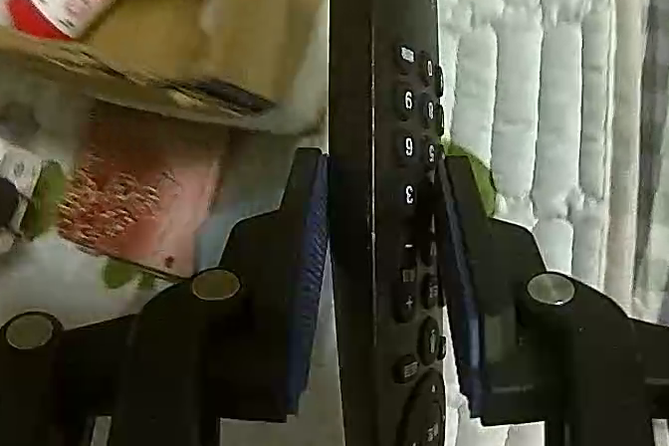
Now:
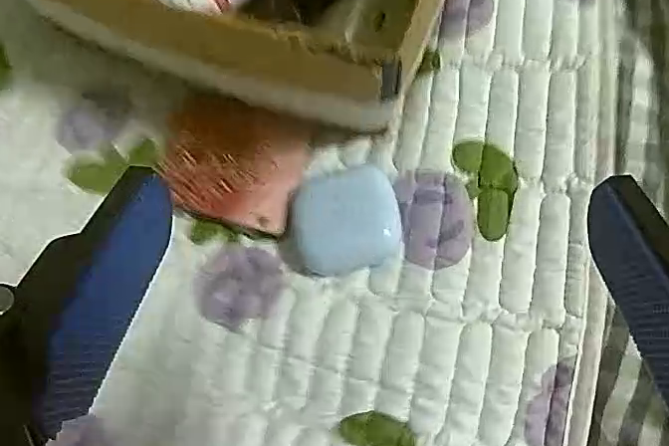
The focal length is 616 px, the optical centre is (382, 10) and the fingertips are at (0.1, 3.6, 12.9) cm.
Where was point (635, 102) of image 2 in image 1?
out of view
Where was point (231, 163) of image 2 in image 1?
[133, 189]
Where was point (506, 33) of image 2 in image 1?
out of view
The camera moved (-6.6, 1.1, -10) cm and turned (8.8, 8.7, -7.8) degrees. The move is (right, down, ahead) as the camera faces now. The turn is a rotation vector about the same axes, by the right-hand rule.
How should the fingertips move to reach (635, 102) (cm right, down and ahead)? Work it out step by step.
Match in image 1: out of view, so can't triangulate
Depth: about 29.0 cm
Right of the camera: about 12.8 cm
Down from the camera: about 4.6 cm
From the fingertips = (right, down, depth) - fingertips = (12.8, 4.6, 29.0) - (0.1, 3.6, 12.9) = (12.7, 1.0, 16.1) cm
Between the fingers? no
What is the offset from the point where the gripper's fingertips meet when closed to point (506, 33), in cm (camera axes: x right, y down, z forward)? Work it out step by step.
Match in image 1: out of view, so can't triangulate
Depth: about 32.1 cm
Right of the camera = (x - centre x) * depth / focal length = (506 - 382) * 32.1 / 616 = 6.5 cm
Down from the camera = (y - centre y) * depth / focal length = (33 - 10) * 32.1 / 616 = 1.2 cm
From the fingertips = (right, down, depth) - fingertips = (6.5, 1.2, 32.1) - (0.1, 3.6, 12.9) = (6.4, -2.4, 19.2) cm
Between the fingers? no
